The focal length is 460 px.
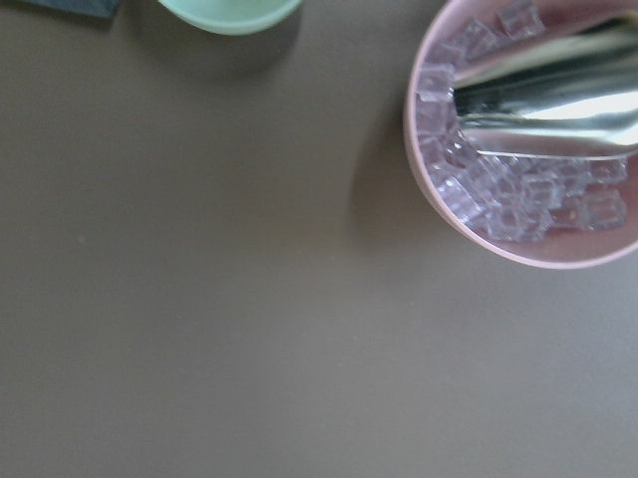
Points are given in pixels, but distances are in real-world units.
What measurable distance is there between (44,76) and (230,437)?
0.32 metres

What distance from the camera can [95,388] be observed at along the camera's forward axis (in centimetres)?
35.5

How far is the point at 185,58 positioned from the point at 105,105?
7.2cm

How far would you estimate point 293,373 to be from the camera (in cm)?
36.8

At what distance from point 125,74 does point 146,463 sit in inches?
11.93

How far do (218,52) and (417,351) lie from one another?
0.29m

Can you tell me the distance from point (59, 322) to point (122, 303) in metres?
0.05

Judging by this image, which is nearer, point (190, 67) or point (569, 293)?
point (190, 67)

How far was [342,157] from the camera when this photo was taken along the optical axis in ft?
1.22

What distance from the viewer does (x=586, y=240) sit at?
1.101 ft

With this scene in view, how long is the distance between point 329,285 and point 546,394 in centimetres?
20.7

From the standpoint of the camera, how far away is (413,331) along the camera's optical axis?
37.7cm

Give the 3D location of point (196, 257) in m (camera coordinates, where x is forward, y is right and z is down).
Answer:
(0.361, -0.097, 0.016)

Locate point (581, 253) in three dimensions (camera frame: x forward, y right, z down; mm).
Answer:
(329, 186, 11)

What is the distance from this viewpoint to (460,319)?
381 mm

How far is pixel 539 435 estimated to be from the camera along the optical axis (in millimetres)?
388

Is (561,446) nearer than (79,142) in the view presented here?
No

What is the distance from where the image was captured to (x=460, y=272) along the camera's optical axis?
382mm

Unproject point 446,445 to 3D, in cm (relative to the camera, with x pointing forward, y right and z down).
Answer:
(38.0, 10.4, 17.2)

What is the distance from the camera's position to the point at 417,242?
37.8cm
